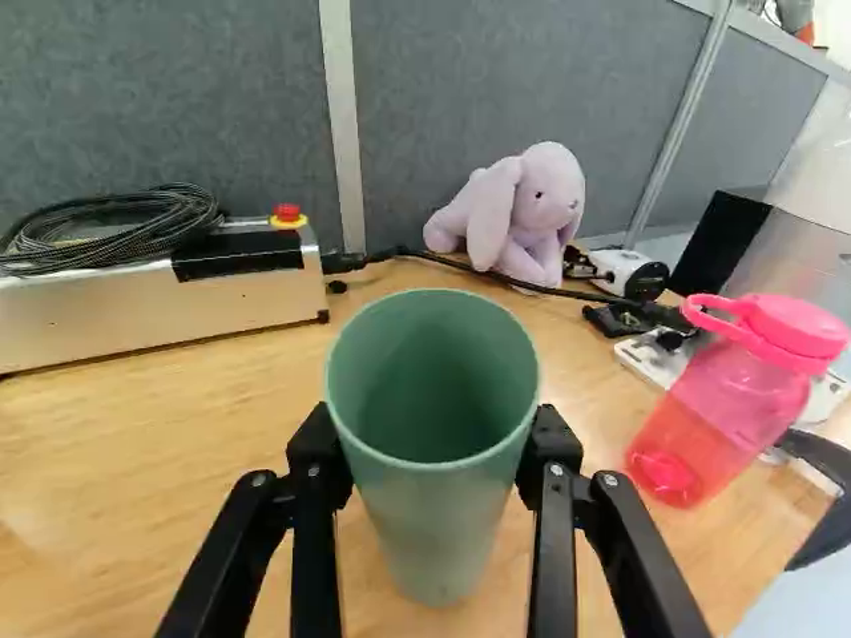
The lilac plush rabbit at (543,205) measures 20.4 cm across.
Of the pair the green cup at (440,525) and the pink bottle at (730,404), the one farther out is the pink bottle.
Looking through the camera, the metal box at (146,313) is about 31.7 cm away.
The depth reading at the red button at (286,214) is 38.8 cm.
